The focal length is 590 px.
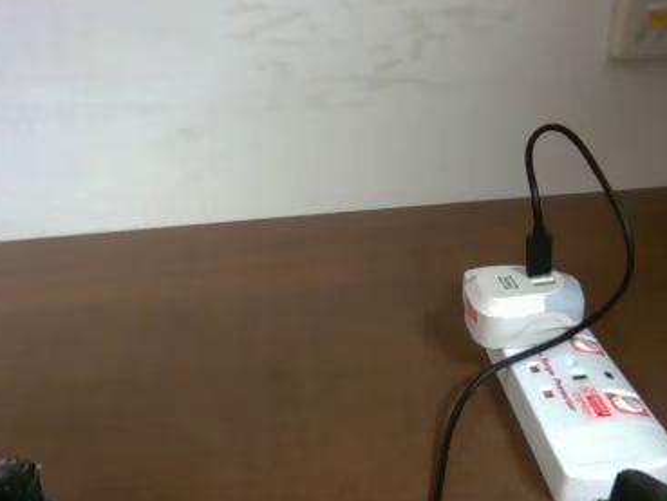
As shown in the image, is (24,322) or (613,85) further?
(613,85)

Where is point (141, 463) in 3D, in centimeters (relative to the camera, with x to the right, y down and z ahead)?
(-10.9, 12.1, 32.6)

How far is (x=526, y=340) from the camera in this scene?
0.356m

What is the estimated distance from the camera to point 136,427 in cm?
35.2

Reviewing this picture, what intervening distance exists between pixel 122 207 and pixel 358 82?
272 millimetres

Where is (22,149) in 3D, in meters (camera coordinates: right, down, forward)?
(-0.304, -0.099, 0.574)

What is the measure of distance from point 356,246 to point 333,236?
34 millimetres

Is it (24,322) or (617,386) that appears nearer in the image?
(617,386)

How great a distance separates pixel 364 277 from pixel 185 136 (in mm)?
232

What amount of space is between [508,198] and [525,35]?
16.5 centimetres

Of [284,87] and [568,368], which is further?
[284,87]

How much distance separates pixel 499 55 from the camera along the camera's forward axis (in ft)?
1.874

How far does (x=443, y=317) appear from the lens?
442 millimetres

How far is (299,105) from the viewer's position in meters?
0.577

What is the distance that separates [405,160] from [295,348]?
0.890 feet

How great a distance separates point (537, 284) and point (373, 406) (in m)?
0.126

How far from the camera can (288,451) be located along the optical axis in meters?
0.328

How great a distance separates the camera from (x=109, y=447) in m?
0.339

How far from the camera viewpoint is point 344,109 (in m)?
0.583

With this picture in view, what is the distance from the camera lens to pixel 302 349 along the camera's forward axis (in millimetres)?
416

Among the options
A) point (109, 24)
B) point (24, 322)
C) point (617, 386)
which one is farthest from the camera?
point (109, 24)

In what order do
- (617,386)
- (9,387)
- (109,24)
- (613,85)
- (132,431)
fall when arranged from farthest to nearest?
(613,85)
(109,24)
(9,387)
(132,431)
(617,386)

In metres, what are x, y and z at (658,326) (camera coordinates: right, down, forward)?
(0.233, 0.055, 0.417)
